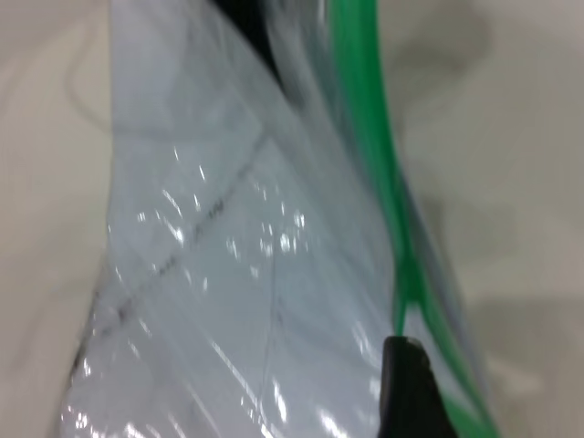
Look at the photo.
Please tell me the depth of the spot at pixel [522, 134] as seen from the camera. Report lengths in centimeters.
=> 26.4 cm.
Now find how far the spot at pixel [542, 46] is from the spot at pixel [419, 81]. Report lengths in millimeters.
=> 59 mm.
